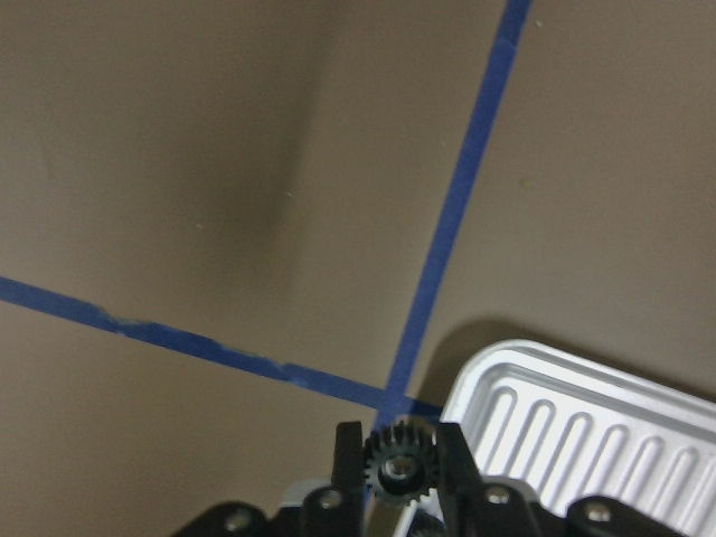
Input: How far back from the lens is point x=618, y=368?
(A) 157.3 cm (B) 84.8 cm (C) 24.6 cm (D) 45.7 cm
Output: (C) 24.6 cm
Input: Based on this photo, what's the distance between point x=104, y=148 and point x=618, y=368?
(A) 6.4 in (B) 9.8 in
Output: (B) 9.8 in
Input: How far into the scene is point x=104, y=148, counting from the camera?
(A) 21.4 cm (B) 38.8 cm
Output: (A) 21.4 cm
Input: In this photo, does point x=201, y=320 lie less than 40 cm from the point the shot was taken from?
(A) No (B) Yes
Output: (B) Yes
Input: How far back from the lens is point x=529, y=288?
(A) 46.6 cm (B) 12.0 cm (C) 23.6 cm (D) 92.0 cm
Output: (C) 23.6 cm
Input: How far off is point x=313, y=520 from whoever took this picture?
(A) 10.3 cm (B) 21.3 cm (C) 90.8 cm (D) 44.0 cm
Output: (A) 10.3 cm
